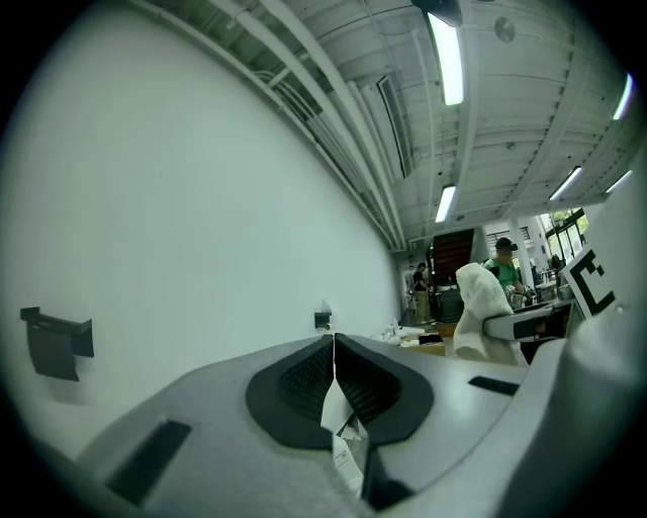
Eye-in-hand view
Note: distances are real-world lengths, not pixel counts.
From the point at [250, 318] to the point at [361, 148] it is 5.4 feet.
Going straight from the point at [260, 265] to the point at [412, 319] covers 16.3 feet.
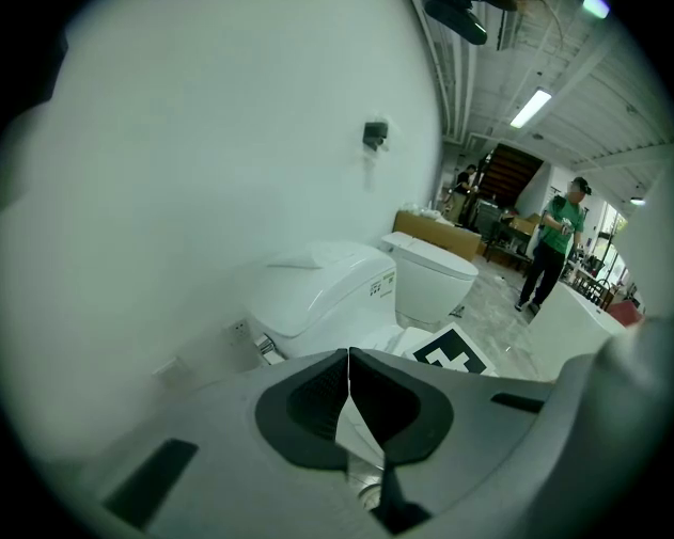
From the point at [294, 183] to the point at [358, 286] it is 1.2 feet.
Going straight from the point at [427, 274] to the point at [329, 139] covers 2.9 feet.
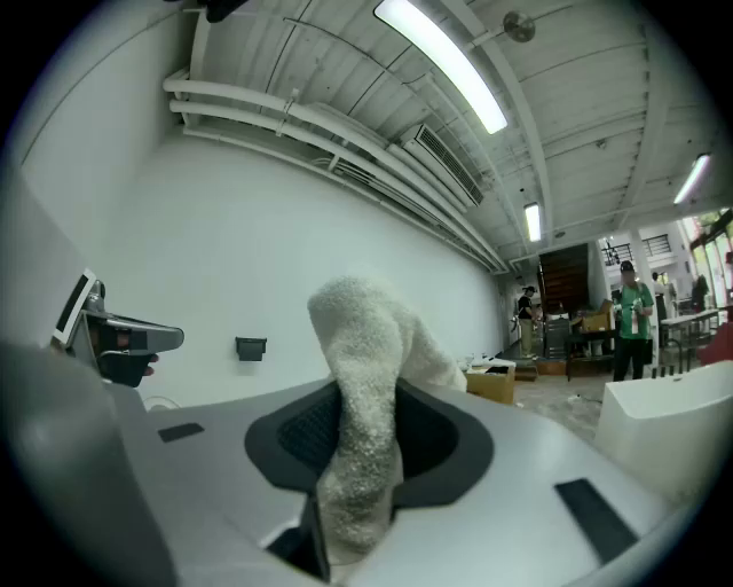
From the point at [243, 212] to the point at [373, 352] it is 4.5 feet.
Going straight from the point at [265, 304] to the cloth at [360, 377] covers 3.7 feet.
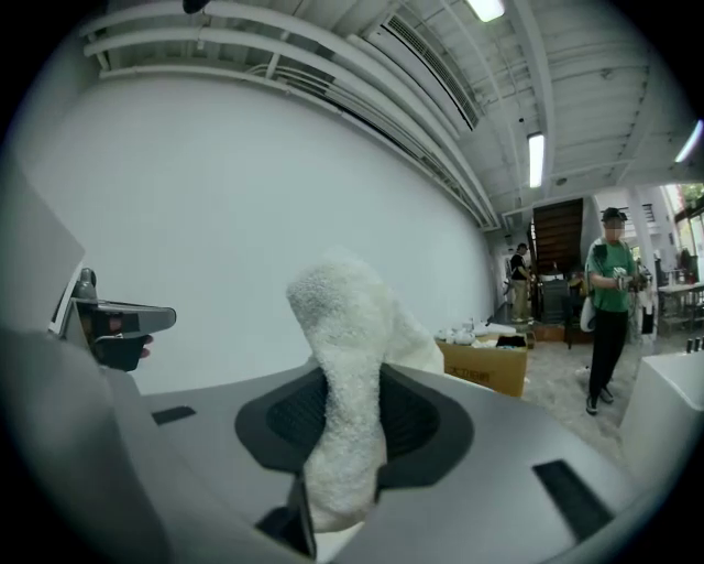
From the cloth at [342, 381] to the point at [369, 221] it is 3.7 feet.
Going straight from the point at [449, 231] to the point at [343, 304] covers 7.7 feet.
